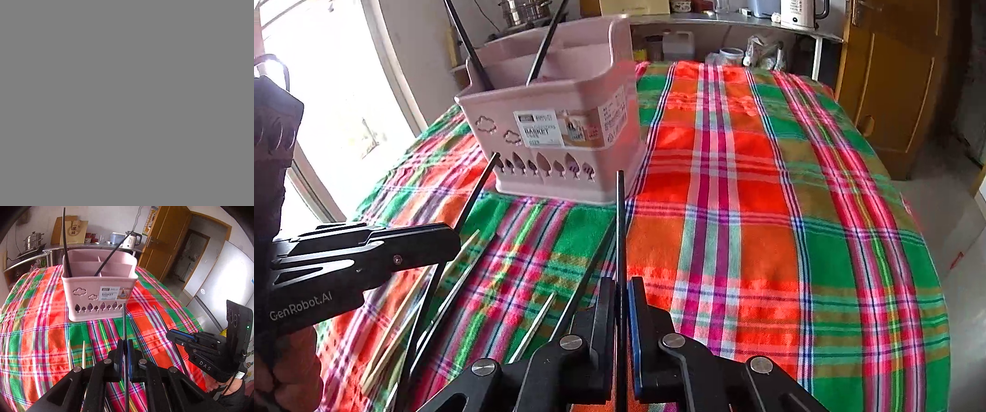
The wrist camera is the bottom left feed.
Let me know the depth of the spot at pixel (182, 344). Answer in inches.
That's 5.6 in.
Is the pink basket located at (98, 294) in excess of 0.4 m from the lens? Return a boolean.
false
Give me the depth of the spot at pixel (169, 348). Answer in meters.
About 0.222 m.
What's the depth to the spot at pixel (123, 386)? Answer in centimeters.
Approximately 14.3 cm.
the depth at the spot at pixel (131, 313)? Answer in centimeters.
I'd say 26.5 cm.
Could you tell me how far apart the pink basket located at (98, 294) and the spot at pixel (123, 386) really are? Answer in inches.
About 7.0 in apart.
